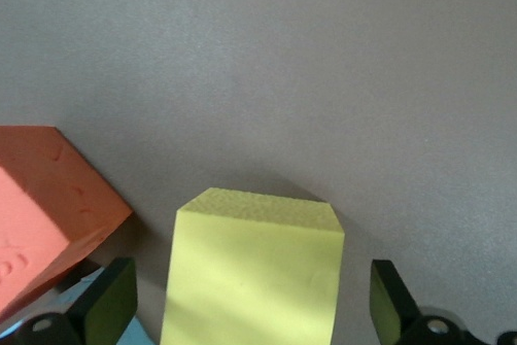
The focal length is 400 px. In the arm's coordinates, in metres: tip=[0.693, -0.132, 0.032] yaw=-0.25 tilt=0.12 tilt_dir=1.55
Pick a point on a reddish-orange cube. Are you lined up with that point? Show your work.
Reddish-orange cube: pixel (13, 218)
Where the gripper would land: (253, 285)
Error right in the picture: about -0.087 m
Error up in the picture: about 0.032 m
Picture right, in the arm's axes = (cos(yaw), sin(yaw)) = (cos(-0.25), sin(-0.25)) = (0.969, -0.247)
Picture up, in the arm's axes = (-sin(yaw), cos(yaw)) = (0.247, 0.969)
Move = error right * picture right + error up * picture up = -0.087 * (0.969, -0.247) + 0.032 * (0.247, 0.969) = (-0.076, 0.052) m
New position = tip + move = (0.693, -0.132) + (-0.076, 0.052) = (0.617, -0.080) m
Length of the move = sqrt((-0.076)^2 + 0.052^2) = 0.092 m
Lined up (within 0.02 m)? 0.092 >= 0.02, so no
